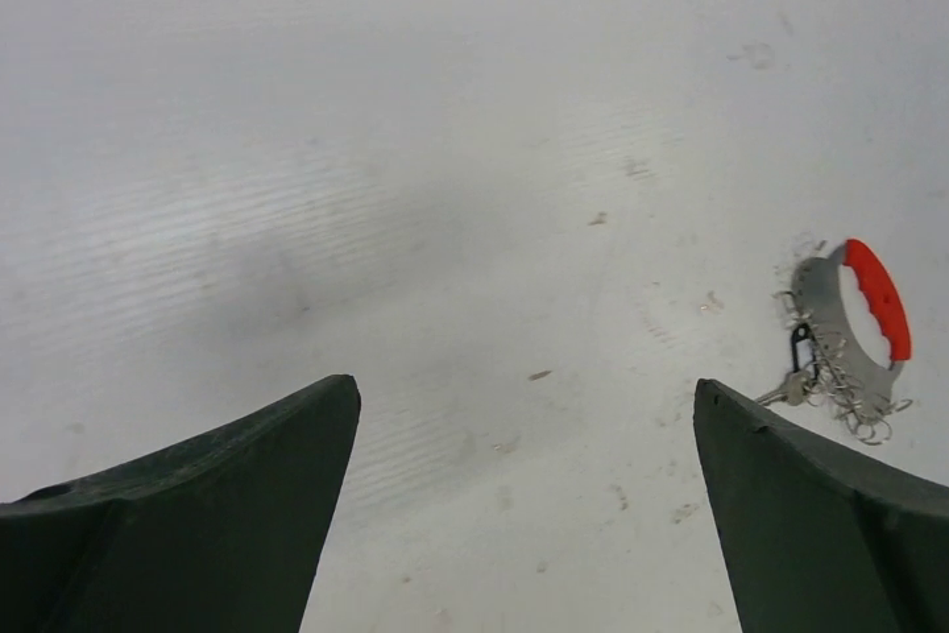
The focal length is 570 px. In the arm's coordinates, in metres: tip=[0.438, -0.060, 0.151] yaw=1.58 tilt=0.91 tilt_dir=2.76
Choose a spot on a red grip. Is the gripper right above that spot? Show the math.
Red grip: pixel (874, 282)
Spot straight below the gripper: (407, 340)
Error right in the picture ≈ 0.346 m
Error up in the picture ≈ 0.030 m
Picture right, in the arm's axes = (cos(yaw), sin(yaw)) = (cos(1.58), sin(1.58)) = (-0.009, 1.000)
Picture up, in the arm's axes = (-sin(yaw), cos(yaw)) = (-1.000, -0.009)
Move = error right · picture right + error up · picture up = 0.346 · (-0.009, 1.000) + 0.030 · (-1.000, -0.009) = (-0.033, 0.346) m
Target = tip + move = (0.438, -0.060) + (-0.033, 0.346) = (0.405, 0.286) m
Distance to move = √((-0.033)² + 0.346²) = 0.348 m
Lined up (within 0.02 m)? 0.348 ≥ 0.02, so no
